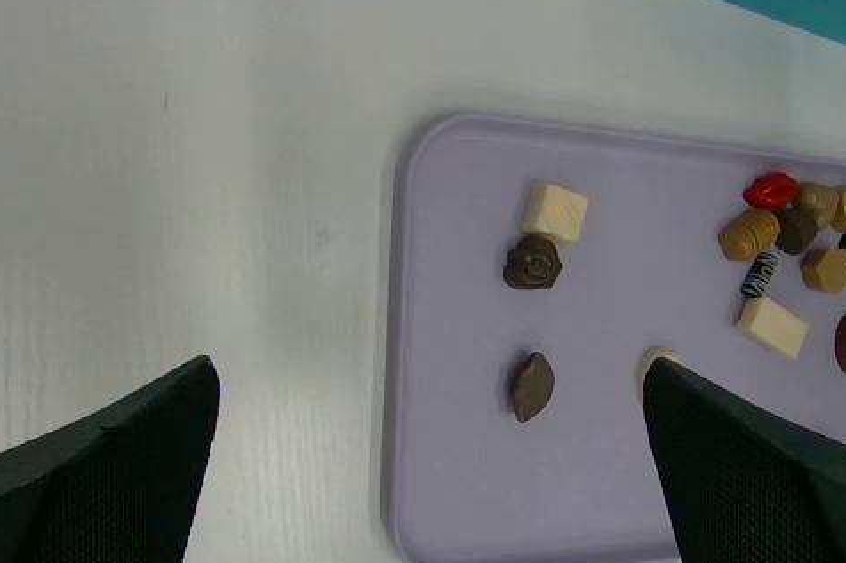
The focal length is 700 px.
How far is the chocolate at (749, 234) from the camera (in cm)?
38.4
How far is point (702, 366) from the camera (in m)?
0.38
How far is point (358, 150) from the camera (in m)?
0.31
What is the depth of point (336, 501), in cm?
31.3
